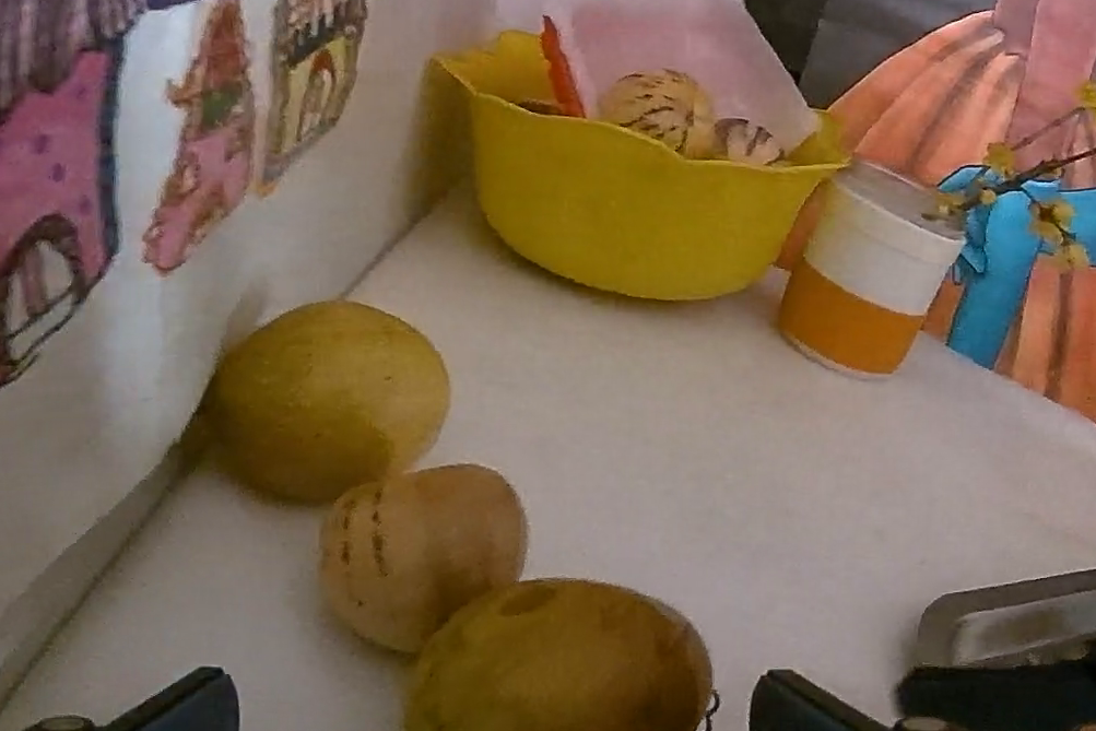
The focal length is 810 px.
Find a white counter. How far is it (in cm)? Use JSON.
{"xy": [707, 466], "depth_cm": 29.7}
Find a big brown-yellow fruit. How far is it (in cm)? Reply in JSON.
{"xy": [560, 722], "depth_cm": 13.7}
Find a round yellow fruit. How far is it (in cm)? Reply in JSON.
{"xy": [325, 400], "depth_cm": 20.5}
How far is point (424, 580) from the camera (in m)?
0.17
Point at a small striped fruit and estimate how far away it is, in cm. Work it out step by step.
Pixel: (423, 569)
Edges: (330, 611), (506, 481)
Size in pixels = sqrt((506 - 330)^2 + (611 - 481)^2) = 219 px
Physical size: about 5.0 cm
Distance from the camera = focal length * physical size / size in pixels = 810 * 5.0 / 219 = 18.5 cm
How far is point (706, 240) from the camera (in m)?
0.35
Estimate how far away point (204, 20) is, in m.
0.13
